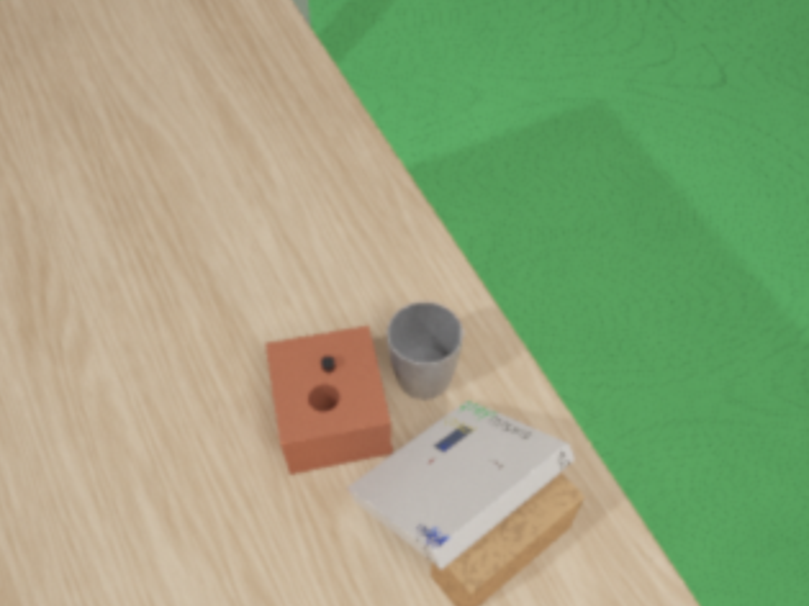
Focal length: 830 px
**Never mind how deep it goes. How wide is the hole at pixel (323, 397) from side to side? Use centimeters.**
2.2 cm

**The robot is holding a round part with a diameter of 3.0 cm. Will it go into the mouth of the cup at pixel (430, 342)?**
yes

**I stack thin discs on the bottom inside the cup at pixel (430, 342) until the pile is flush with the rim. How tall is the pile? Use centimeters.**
5.4 cm

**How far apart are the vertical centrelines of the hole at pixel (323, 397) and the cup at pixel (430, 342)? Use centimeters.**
8.3 cm

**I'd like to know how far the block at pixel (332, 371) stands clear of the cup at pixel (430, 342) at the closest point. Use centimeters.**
1.0 cm

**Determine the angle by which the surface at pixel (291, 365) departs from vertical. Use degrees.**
90°

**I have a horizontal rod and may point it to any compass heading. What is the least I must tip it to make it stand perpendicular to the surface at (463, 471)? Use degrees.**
51°

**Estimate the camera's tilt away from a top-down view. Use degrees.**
35°

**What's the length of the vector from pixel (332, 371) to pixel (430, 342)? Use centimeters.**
9.1 cm

